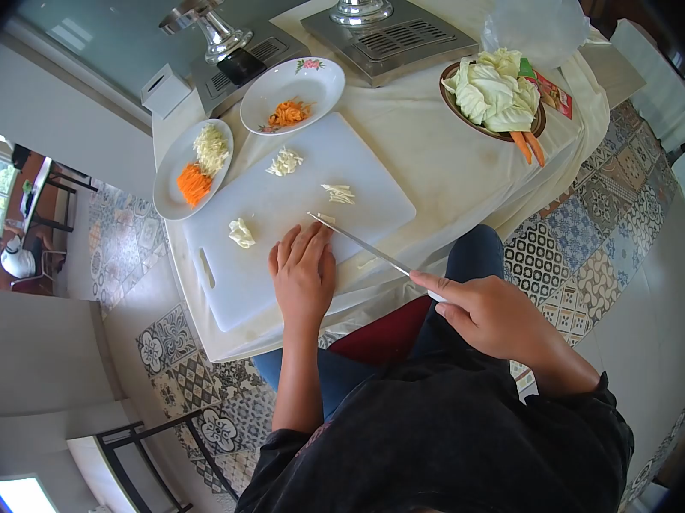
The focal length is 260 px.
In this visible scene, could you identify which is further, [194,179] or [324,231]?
[194,179]

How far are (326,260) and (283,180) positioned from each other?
0.152 metres

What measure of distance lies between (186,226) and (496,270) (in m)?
0.659

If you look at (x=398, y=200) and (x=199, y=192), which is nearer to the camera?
(x=398, y=200)

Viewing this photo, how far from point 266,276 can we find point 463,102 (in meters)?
0.392

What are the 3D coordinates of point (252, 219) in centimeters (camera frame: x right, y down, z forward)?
(-14.2, -5.9, 39.6)

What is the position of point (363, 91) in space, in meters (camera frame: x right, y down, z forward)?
(0.040, -0.300, 0.408)

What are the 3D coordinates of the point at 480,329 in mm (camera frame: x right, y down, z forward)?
(126, 66, 210)

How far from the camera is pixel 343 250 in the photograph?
35.8 centimetres

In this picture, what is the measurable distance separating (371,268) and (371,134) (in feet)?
0.701

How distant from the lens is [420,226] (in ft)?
1.160

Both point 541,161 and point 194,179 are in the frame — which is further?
point 194,179

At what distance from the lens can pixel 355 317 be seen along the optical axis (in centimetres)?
104.8

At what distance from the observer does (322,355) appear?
1.961 feet

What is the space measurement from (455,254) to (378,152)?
0.367 meters

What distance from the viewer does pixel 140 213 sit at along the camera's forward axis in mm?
1527

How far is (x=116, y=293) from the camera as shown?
1.485 m

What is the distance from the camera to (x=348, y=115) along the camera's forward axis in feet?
1.325

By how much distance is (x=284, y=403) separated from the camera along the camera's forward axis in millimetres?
341

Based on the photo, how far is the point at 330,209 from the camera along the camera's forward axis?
14.61 inches

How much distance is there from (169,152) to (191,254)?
0.275 meters
